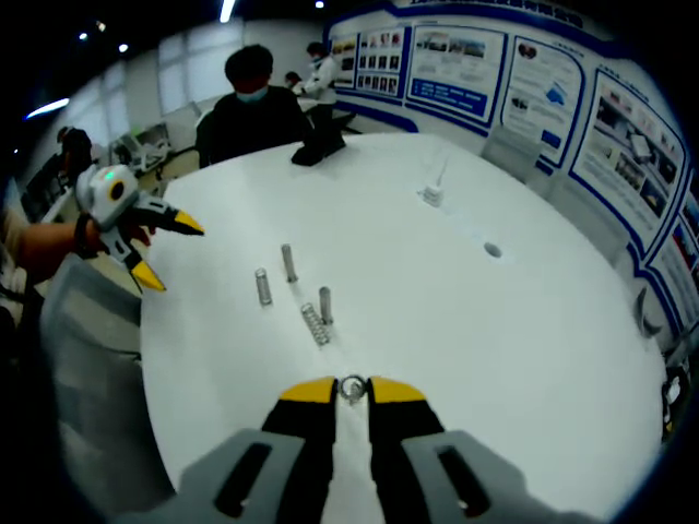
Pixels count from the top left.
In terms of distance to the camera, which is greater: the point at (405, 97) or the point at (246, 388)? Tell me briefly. The point at (405, 97), I'd say.
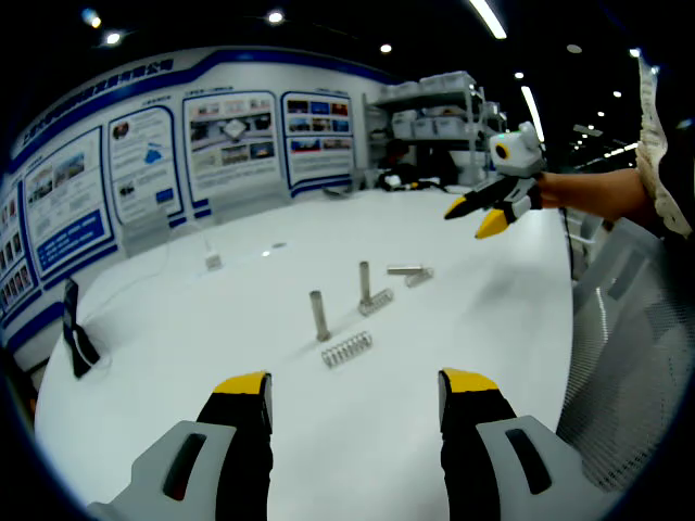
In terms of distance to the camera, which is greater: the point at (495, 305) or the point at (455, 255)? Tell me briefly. The point at (455, 255), I'd say.
